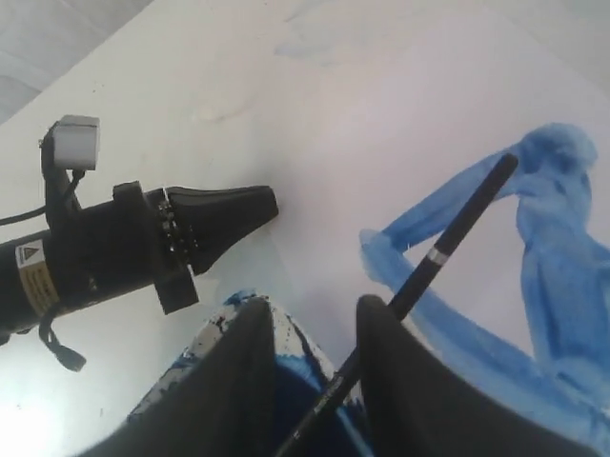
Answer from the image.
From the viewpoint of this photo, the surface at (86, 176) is 57 centimeters away.
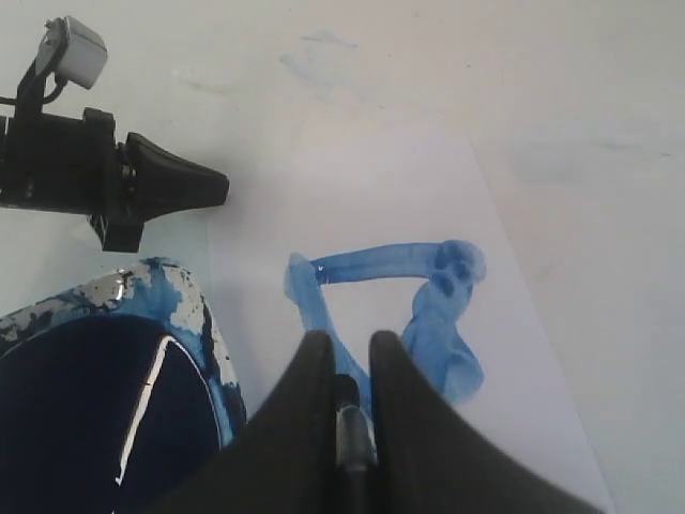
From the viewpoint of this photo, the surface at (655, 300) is 33 centimeters away.
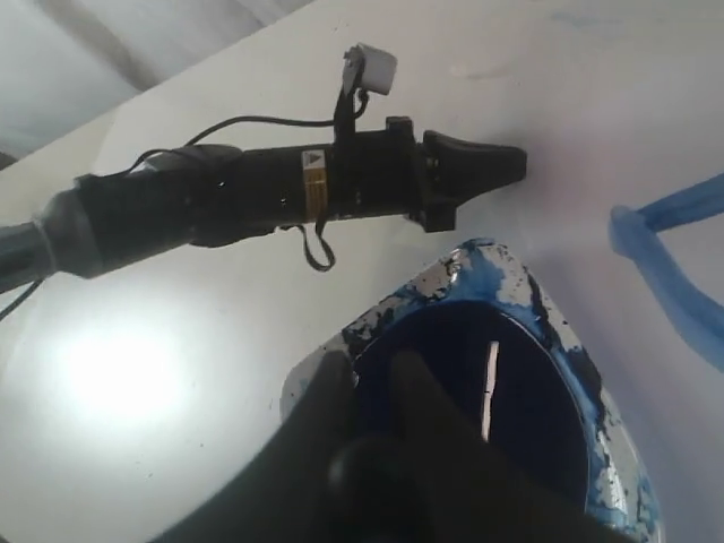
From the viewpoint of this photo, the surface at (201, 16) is 103 centimeters away.
